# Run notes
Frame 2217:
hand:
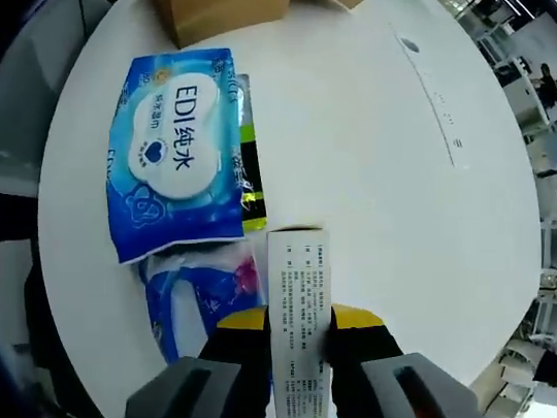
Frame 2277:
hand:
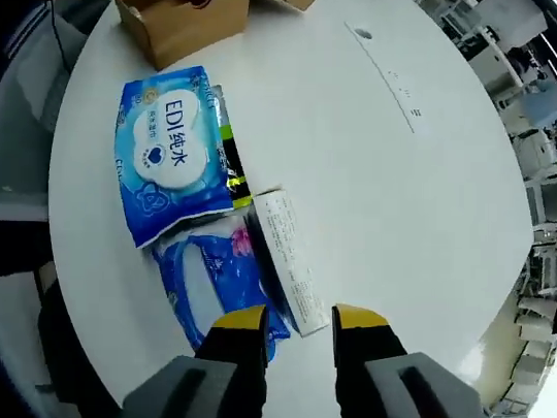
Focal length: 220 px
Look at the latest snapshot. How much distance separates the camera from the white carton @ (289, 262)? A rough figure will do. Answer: ~157 mm
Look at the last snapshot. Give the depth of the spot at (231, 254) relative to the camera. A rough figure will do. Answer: ~170 mm
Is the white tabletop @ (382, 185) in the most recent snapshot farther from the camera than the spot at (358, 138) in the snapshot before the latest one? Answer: yes
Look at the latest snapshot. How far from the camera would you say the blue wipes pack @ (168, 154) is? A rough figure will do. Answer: ~179 mm
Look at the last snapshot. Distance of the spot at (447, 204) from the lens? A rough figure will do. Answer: ~272 mm
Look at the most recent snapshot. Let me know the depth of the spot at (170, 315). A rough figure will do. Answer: ~189 mm
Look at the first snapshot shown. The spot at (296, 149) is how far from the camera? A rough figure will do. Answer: ~198 mm
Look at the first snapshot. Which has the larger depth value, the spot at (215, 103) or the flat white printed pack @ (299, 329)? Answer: the spot at (215, 103)
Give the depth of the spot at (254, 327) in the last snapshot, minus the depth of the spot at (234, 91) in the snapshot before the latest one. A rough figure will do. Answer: -67 mm
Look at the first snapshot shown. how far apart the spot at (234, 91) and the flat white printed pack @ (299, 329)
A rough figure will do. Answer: ~168 mm
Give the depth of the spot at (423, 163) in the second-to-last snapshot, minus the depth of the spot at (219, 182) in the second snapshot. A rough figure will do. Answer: 40 mm
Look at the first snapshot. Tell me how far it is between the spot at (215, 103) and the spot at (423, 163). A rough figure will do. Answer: ~240 mm
